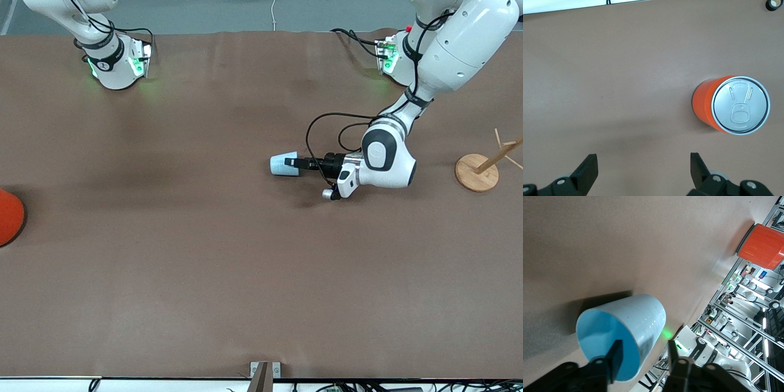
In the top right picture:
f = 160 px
(1) What's the as-the-crow-flies distance from the surface at [680, 41] to the orange can at pixel [704, 106]?
(A) 46.0 centimeters
(B) 30.1 centimeters
Solution: B
(2) I want to know how far the orange can at pixel [704, 106] is from the camera.
(A) 32.4 centimeters
(B) 48.2 centimeters
Solution: B
(3) Estimate depth: the surface at [559, 15].
(A) 102.0 centimeters
(B) 64.1 centimeters
Solution: B
(4) Depth check: is the surface at [635, 81] in front of the surface at [730, 125] from the camera's point of view?
(A) Yes
(B) No
Solution: B
